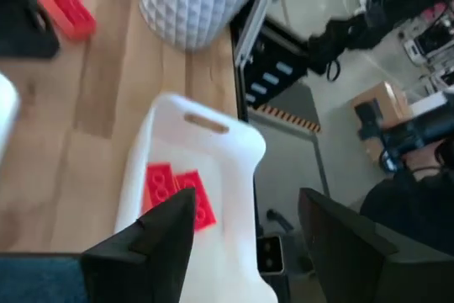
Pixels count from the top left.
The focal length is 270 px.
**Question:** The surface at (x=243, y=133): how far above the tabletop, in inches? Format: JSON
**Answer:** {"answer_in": 2.8}

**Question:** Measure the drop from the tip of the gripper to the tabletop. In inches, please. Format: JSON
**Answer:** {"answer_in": 7.7}

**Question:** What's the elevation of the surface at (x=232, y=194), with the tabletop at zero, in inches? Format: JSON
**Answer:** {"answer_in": 0.9}

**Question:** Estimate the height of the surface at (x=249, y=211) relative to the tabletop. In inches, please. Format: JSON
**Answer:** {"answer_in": 2.0}

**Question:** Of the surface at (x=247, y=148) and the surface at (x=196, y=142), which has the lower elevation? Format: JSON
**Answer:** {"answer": "surface at (x=196, y=142)"}

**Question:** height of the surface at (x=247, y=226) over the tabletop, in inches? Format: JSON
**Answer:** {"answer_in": 1.8}

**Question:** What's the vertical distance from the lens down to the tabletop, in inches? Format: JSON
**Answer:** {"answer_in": 10.9}

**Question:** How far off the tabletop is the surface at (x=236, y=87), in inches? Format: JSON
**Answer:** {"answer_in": 0.0}

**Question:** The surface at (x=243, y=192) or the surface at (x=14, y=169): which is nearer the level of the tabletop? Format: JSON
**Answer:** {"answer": "surface at (x=14, y=169)"}

